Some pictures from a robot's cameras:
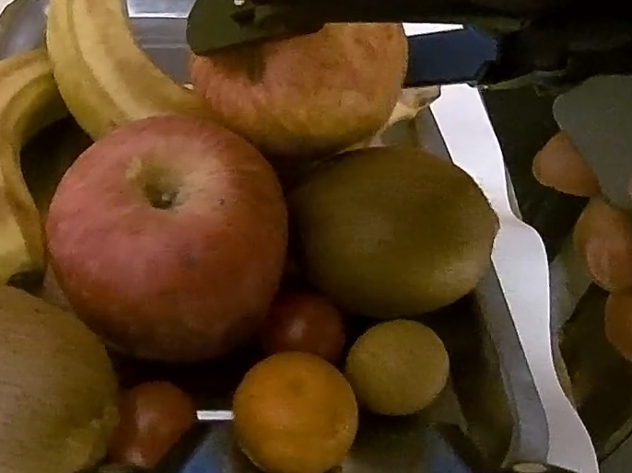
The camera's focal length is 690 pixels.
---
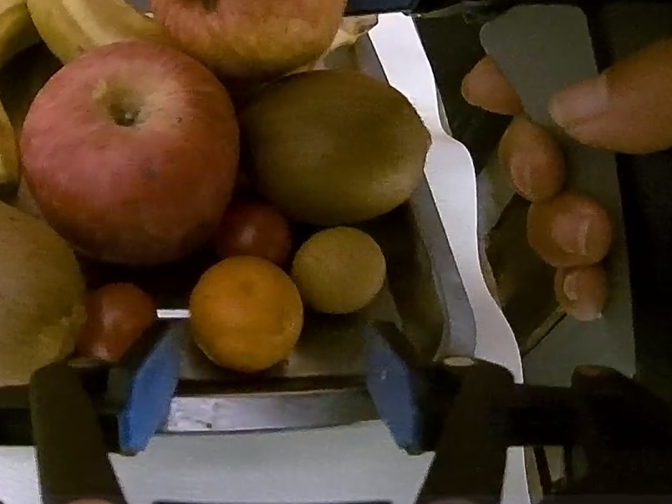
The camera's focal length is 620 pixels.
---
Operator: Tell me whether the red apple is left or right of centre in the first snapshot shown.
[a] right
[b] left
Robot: b
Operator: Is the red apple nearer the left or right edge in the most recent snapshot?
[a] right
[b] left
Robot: b
